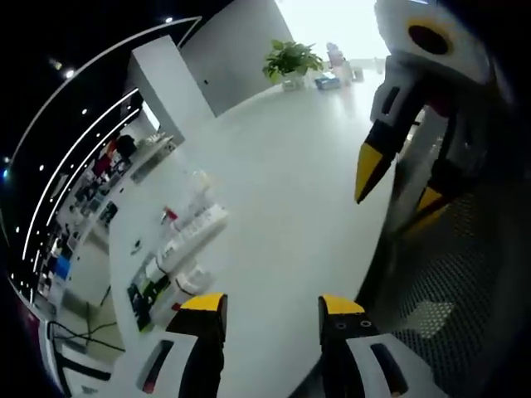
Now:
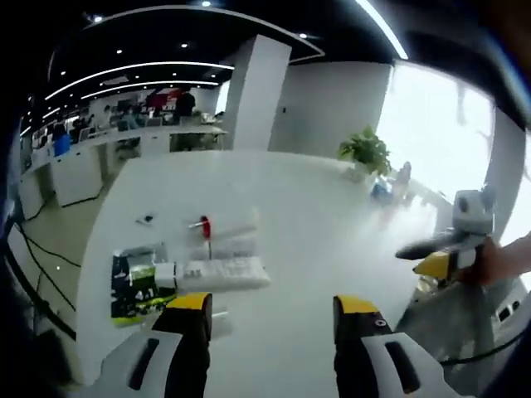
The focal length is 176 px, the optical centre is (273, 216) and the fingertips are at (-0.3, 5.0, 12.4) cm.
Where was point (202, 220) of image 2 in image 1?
[165, 210]
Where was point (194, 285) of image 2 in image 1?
[176, 262]
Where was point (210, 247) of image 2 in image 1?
[175, 224]
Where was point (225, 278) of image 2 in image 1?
[191, 238]
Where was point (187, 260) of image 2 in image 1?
[163, 247]
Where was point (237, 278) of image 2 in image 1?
[201, 231]
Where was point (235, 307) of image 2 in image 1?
[209, 257]
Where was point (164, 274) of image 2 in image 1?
[151, 270]
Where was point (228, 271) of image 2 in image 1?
[192, 231]
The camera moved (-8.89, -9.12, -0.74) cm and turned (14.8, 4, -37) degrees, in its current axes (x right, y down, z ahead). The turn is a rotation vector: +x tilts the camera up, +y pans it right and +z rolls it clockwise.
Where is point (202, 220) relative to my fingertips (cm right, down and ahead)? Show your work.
Match in image 1: (165, 210)
Lens distortion: too large to triangulate
Depth by eye ≈ 33.8 cm
Right of the camera ≈ -14.5 cm
Down from the camera ≈ 1.0 cm
Offset = (right, down, depth) - fingertips = (-14.5, 1.0, 33.8) - (-0.3, 5.0, 12.4) = (-14.2, -4.0, 21.4) cm
Between the fingers? no
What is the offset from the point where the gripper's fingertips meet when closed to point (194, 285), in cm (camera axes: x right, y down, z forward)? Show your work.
Match in image 1: (176, 262)
Lens distortion: too large to triangulate
Depth by eye ≈ 23.2 cm
Right of the camera ≈ -12.0 cm
Down from the camera ≈ 10.5 cm
Offset = (right, down, depth) - fingertips = (-12.0, 10.5, 23.2) - (-0.3, 5.0, 12.4) = (-11.7, 5.5, 10.8) cm
Between the fingers? no
